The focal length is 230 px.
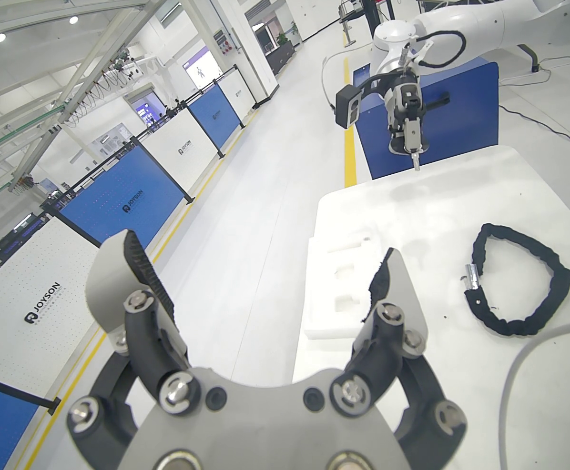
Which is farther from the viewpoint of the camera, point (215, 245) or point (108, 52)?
point (108, 52)

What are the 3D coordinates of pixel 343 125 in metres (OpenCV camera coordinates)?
(0.112, -0.207, 0.440)

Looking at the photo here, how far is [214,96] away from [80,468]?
18.175ft

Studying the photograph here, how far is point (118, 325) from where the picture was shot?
8.2 centimetres

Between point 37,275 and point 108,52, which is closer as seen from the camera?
point 37,275

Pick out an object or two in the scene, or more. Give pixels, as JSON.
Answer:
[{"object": "lock", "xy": [519, 282]}]

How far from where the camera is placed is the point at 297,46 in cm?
690.0

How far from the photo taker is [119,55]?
5.252m

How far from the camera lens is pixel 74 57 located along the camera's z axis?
15.375ft

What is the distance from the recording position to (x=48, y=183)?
16.170 ft

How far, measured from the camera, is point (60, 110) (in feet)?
16.565

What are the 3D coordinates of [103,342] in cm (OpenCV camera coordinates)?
(-179.1, 105.8, 203.2)

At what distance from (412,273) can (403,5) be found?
5.905 meters

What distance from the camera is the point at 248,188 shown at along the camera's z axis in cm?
287.3

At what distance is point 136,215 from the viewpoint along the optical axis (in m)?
2.768

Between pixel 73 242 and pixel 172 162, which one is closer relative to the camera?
pixel 73 242

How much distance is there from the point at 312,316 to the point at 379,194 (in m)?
0.484

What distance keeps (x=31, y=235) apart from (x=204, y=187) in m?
2.342
